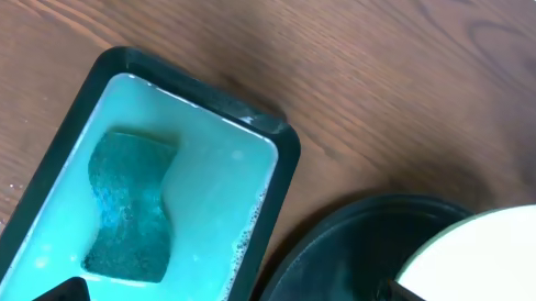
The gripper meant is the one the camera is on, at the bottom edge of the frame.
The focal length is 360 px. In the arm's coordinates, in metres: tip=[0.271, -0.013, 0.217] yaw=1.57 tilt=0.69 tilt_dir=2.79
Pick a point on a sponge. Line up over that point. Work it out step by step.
Sponge: pixel (127, 255)
Going straight down, the gripper lands at: (160, 258)
Error right in the picture ≈ -0.026 m
Error up in the picture ≈ 0.003 m
Picture right, in the arm's axes = (cos(yaw), sin(yaw)) = (cos(1.57), sin(1.57)) = (0.001, 1.000)
Picture up, in the arm's axes = (-sin(yaw), cos(yaw)) = (-1.000, 0.001)
Move = error right · picture right + error up · picture up = -0.026 · (0.001, 1.000) + 0.003 · (-1.000, 0.001) = (-0.003, -0.026) m
Goal = tip + move = (0.271, -0.013) + (-0.003, -0.026) = (0.268, -0.039) m
Distance to move = √((-0.003)² + (-0.026)²) = 0.026 m
Lined up already (within 0.02 m)? 0.026 ≥ 0.02, so no
